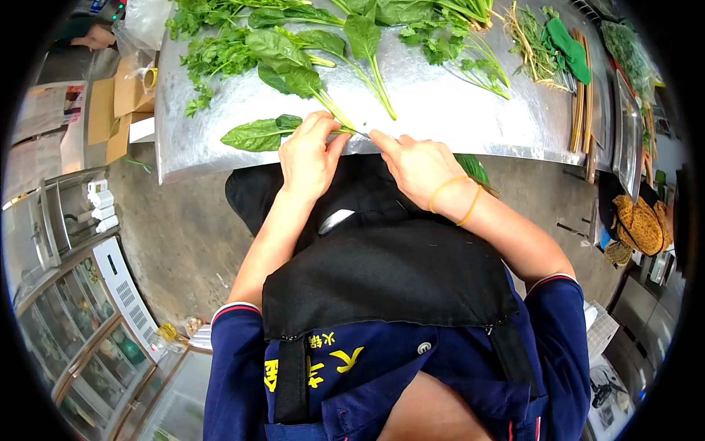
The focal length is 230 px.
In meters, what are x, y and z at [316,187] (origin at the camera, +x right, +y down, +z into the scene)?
(-0.038, -0.044, 0.284)

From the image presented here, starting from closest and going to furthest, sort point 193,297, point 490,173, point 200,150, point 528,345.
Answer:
point 528,345 < point 200,150 < point 490,173 < point 193,297

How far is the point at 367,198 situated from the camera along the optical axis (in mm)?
380

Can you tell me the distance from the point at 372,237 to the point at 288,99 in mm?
245

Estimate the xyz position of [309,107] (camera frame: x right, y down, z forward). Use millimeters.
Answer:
(-55, -171, 306)

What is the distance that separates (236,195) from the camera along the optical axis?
52.7 centimetres

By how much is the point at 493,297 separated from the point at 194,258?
5.272 ft

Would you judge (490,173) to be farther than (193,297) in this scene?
No

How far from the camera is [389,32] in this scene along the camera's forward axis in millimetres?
269

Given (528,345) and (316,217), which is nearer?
(528,345)

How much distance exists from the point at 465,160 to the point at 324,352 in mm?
907

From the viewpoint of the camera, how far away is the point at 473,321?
14.3 centimetres

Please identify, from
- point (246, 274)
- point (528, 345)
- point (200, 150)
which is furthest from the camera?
point (200, 150)

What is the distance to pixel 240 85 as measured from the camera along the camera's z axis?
0.300 m

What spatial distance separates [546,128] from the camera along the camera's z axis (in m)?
0.287

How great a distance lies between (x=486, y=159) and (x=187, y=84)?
123.9 centimetres

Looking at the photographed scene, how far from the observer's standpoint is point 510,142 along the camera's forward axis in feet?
1.006

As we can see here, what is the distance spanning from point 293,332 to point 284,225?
15.5 centimetres

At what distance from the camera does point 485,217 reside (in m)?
0.219

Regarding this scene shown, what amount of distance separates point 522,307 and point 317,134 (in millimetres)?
292

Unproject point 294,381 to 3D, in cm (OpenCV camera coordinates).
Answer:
(-3.8, 11.6, 13.1)

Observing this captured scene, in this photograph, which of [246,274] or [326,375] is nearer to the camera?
[326,375]

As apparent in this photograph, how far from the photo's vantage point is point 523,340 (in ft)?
0.395
